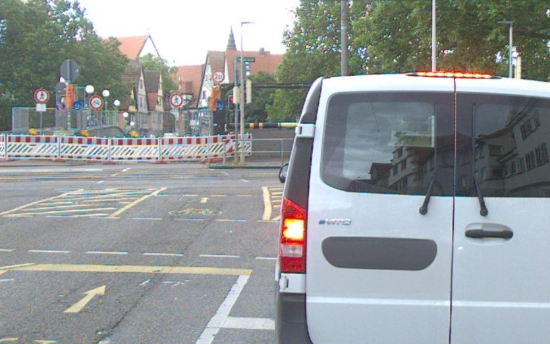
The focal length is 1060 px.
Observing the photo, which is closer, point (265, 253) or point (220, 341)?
point (220, 341)

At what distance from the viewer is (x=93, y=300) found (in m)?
10.2

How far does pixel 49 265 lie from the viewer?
12409 millimetres

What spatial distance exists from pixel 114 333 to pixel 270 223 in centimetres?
928

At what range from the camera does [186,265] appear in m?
12.5

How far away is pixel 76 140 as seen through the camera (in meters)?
46.9

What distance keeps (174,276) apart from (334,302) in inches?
254

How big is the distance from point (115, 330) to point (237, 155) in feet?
128

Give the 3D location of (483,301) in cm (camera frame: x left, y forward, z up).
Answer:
(-106, 538, -63)

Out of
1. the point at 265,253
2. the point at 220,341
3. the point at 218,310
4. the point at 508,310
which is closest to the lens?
the point at 508,310

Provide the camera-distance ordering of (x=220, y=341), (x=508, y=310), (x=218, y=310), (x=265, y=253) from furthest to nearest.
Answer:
(x=265, y=253) → (x=218, y=310) → (x=220, y=341) → (x=508, y=310)

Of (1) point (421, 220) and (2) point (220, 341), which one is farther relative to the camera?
(2) point (220, 341)

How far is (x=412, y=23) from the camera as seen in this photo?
48.2m

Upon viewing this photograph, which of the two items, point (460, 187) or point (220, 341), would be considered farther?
point (220, 341)

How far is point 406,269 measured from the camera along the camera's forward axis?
538 centimetres

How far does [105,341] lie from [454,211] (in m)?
3.85

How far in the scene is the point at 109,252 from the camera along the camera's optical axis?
13.6 meters

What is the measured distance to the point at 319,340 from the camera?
5307mm

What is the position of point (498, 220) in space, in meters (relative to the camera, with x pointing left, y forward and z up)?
(-1.14, 5.35, -0.24)

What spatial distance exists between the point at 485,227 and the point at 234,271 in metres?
7.03

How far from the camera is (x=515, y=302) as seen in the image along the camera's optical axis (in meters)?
5.36

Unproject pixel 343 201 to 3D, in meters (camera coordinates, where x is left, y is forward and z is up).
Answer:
(-0.35, 5.43, -0.14)

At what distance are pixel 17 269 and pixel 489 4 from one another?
32.2m
